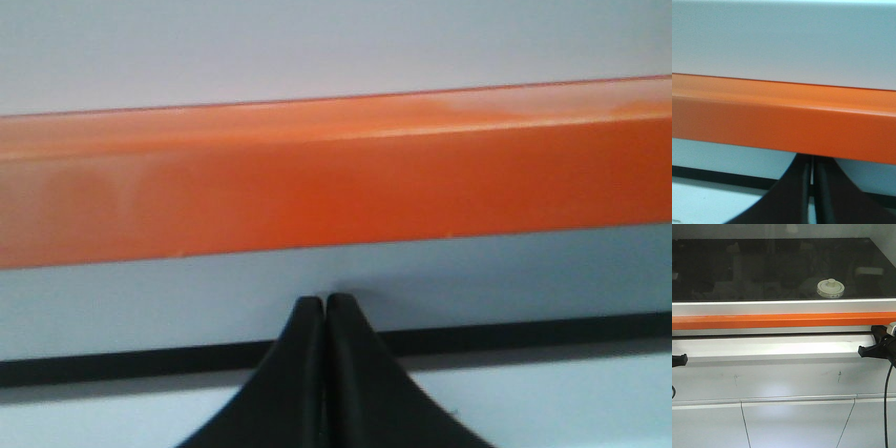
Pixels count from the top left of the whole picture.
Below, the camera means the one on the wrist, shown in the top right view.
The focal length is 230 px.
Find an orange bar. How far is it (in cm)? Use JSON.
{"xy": [813, 122], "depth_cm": 8.6}
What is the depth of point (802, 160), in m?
0.100
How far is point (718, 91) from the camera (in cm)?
9.5
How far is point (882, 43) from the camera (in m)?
0.087
